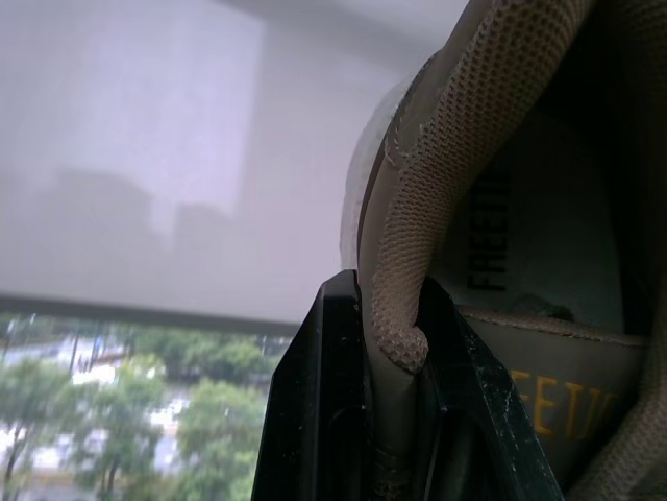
Tell me how far into the scene the point at column 482, row 255 sits, measured from the camera.
Looks like 10.9 cm.
Tell me how far into the scene the point at column 496, row 205 sits, measured from the camera.
Looks like 10.8 cm.
Tell me how far into the scene the point at column 599, row 265 sits, measured from the camera.
Looks like 10.9 cm.
Tell me how far into the scene the point at column 614, row 477 sits, measured from the camera.
Looks like 7.2 cm.
